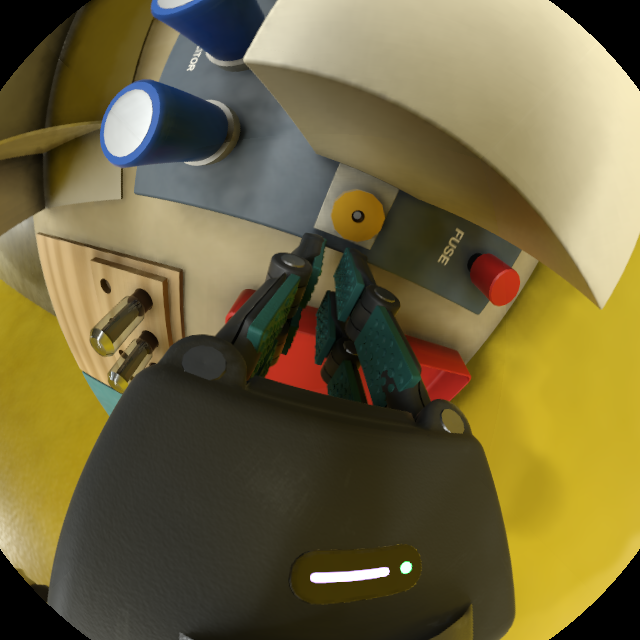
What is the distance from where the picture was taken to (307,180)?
115 mm

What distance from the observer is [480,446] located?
0.041 meters

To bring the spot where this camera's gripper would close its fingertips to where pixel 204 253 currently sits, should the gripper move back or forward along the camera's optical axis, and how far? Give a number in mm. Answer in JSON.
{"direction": "forward", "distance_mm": 70}

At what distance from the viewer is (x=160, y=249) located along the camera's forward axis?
0.637 ft

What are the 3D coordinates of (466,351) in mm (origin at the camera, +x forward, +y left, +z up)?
(258, -184, -40)

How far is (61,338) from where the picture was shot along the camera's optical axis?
4.158 feet

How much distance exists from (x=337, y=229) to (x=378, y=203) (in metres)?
0.025

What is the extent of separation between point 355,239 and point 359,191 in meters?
0.025

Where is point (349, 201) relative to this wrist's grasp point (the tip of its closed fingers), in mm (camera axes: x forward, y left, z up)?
(-24, -14, 42)

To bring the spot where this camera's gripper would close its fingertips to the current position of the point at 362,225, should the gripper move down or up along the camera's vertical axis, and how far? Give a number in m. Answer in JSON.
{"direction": "up", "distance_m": 0.033}

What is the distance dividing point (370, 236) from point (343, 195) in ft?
0.083

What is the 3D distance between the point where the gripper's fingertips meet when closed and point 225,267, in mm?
123

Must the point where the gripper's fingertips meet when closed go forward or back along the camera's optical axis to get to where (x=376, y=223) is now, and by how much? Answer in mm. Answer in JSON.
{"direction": "back", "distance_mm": 18}

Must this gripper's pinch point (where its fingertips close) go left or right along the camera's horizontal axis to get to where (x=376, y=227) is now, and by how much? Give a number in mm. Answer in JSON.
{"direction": "right", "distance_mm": 29}

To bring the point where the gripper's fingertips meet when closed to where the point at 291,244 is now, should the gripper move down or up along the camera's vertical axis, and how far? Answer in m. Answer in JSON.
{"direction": "up", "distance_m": 0.049}

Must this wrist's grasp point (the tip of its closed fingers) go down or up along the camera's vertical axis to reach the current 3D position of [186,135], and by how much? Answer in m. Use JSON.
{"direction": "up", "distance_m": 0.056}

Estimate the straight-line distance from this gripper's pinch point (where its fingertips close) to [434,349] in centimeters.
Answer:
17.0

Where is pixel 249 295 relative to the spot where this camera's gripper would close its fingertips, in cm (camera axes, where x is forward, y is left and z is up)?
(7.7, 6.3, 0.7)

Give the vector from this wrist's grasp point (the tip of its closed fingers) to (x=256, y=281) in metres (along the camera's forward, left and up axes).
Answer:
(0.086, 0.059, 0.021)

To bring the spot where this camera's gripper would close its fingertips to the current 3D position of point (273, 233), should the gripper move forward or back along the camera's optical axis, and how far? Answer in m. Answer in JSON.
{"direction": "forward", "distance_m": 0.059}
